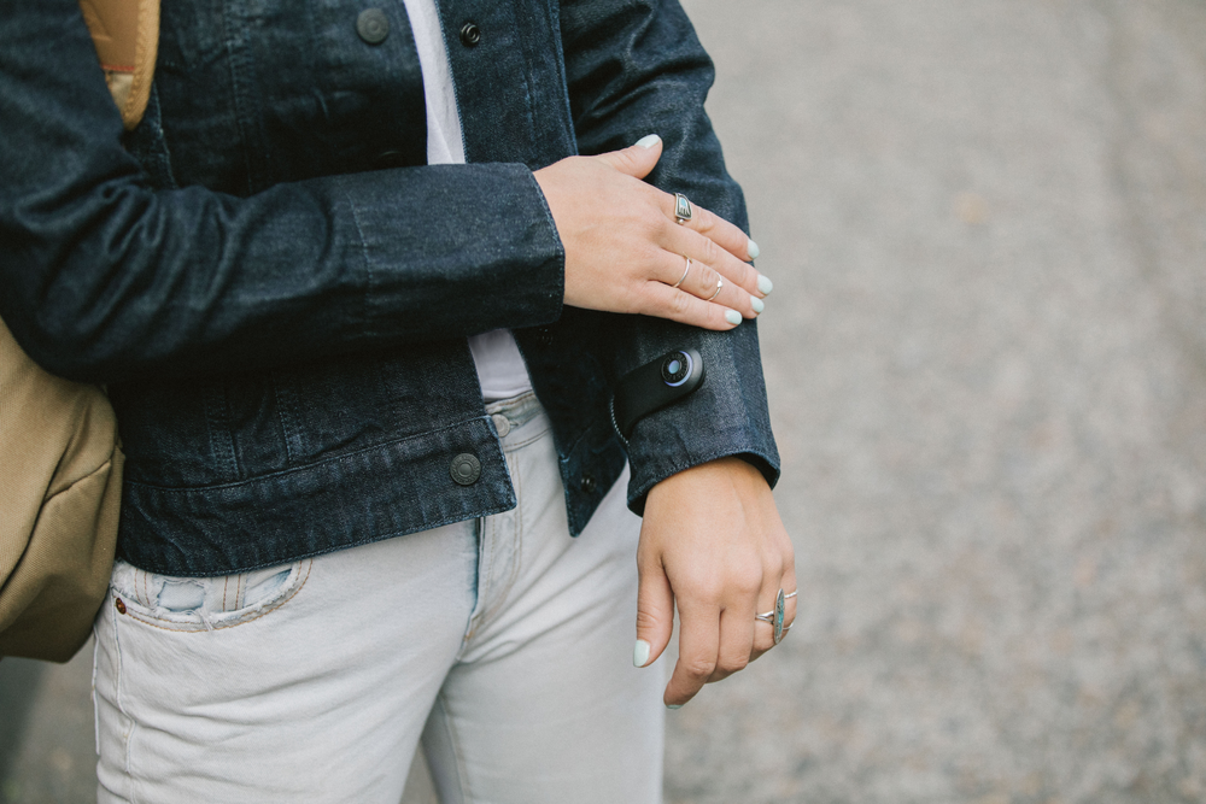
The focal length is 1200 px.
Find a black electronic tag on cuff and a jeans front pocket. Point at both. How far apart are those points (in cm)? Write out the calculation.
Black electronic tag on cuff: at (655, 387), depth ≈ 78.8 cm
Jeans front pocket: at (206, 597), depth ≈ 71.0 cm
Difference in the image plane ≈ 29.5 cm
Depth difference = 78.8 - 71.0 = 7.8 cm
Straight-line distance = sqrt(difference in the image plane^2 + depth difference^2) = sqrt(29.5^2 + 7.8^2) = 30.5 cm
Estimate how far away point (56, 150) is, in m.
0.596
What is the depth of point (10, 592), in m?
0.684
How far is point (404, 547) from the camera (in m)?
0.750
